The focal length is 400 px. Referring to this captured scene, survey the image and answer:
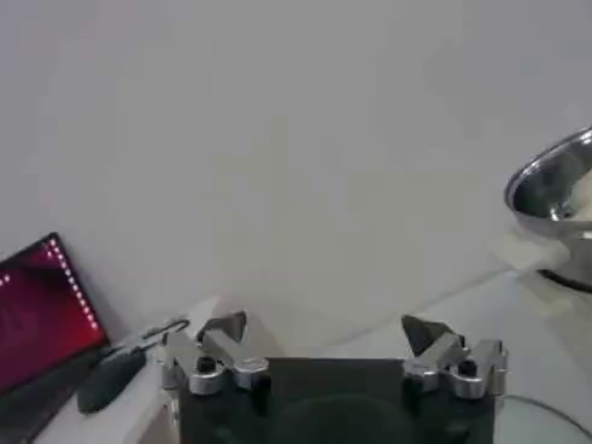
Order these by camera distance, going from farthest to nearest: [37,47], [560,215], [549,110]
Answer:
[37,47]
[549,110]
[560,215]

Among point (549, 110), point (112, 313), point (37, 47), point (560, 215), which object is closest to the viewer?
point (560, 215)

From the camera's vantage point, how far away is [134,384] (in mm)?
561

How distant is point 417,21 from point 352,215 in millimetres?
324

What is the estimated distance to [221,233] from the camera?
74.3cm

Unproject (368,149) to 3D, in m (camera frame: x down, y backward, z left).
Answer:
(-0.122, -0.668, -0.122)

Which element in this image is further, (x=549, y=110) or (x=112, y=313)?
(x=112, y=313)

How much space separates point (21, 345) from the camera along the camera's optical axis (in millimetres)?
819

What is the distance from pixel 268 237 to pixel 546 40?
54.5 centimetres

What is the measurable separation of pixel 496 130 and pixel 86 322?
0.829 m

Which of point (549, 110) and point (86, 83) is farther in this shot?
point (86, 83)

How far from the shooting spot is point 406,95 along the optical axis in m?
0.638

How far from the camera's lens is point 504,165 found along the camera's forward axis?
645 mm

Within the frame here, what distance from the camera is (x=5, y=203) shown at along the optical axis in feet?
2.602

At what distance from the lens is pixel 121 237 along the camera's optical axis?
0.775 metres

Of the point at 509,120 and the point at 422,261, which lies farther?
the point at 422,261

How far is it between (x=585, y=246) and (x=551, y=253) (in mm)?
27

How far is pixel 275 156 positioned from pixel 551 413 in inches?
20.73

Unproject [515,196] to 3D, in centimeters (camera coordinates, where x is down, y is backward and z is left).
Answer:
(-3.0, -44.7, -25.2)

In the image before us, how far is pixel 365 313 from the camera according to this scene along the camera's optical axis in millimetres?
743

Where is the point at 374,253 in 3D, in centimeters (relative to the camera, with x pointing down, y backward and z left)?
(5.8, -71.3, -14.2)

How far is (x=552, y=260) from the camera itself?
0.345m

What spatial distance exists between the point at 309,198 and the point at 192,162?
0.219 meters
